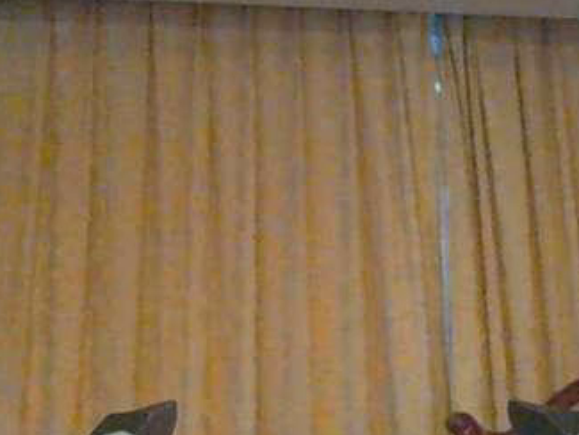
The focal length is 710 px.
1. Distance from the spot at pixel column 314, row 157 to the spot at pixel column 264, row 332 (m)?
0.61 m
2. Give the depth of the spot at pixel column 446, row 172 relative to the camera. In m, please.
2.43 m
3. Distance, the spot at pixel column 446, row 172 to the spot at pixel column 65, row 309 (m)?
1.34 m
4. I want to know how far the spot at pixel column 319, row 336 is from the camera. In m, please.
2.26 m
5. Can you tell if the spot at pixel column 125, row 164 is more than 1 m away from the camera? (yes/no)
yes
6. What's the depth to the spot at pixel column 348, row 118 (m)?
2.42 m
7. Estimate depth: the spot at pixel column 314, row 157. In m, please.
2.38 m
8. Please tell me the depth of the spot at pixel column 65, row 309 as seen from the camera. In m, please.
2.19 m
